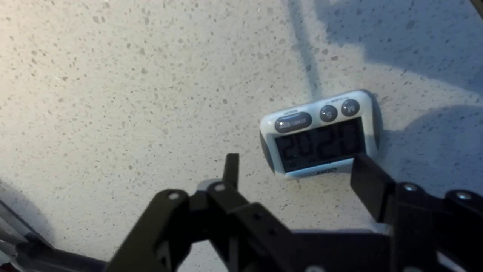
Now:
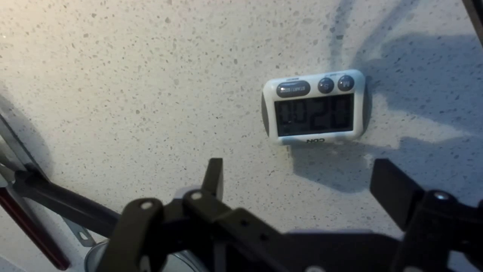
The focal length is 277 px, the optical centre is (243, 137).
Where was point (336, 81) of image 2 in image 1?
[338, 107]
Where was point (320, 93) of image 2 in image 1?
[323, 123]
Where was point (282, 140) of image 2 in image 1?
[290, 175]
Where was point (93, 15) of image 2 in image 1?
[64, 78]
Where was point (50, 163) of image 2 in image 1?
[51, 230]
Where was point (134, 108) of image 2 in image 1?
[126, 164]
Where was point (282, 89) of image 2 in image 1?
[281, 124]
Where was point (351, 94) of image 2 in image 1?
[358, 118]
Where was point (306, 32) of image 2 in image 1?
[297, 59]
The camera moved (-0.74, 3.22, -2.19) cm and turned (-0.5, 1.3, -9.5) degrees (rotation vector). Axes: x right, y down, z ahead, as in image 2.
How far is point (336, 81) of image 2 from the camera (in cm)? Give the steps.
Same point in image 1: (338, 107)
Lens distortion: small
Corrected for the turn = (338, 107) rotated by (0.5, -1.3, 9.5) degrees = (335, 120)
Parallax in y = 120 - 81 = 39 px
Pixels from centre = 120 - 137 = -17 px
Depth = (focal length * move down - pixels from centre * move ahead) / parallax = (277 * 3.22 - (-17) * (-2.19)) / 39 = (891.94 - 37.23) / 39 = 854.71 / 39 = 21.9 cm
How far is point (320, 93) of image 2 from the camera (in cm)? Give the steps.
Same point in image 1: (323, 123)
Lens distortion: small
Corrected for the turn = (323, 123) rotated by (0.5, -1.3, 9.5) degrees = (318, 133)
Parallax in y = 133 - 93 = 40 px
Pixels from centre = 133 - 137 = -4 px
Depth = (focal length * move down - pixels from centre * move ahead) / parallax = (277 * 3.22 - (-4) * (-2.19)) / 40 = (891.94 - 8.76) / 40 = 883.18 / 40 = 22.1 cm
